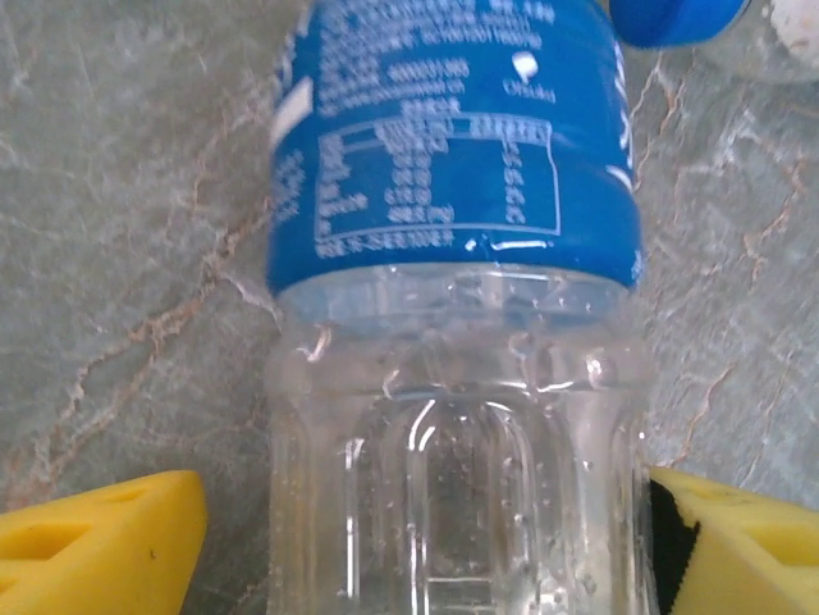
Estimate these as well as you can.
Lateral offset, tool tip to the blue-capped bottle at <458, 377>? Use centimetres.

0.7 cm right

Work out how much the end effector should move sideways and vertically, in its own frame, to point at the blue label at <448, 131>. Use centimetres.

0.5 cm right, then 6.4 cm up

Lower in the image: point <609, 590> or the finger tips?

point <609, 590>

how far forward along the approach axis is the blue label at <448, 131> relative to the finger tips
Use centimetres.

0.5 cm

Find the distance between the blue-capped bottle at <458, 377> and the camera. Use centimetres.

6.9 cm

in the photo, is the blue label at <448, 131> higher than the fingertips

yes

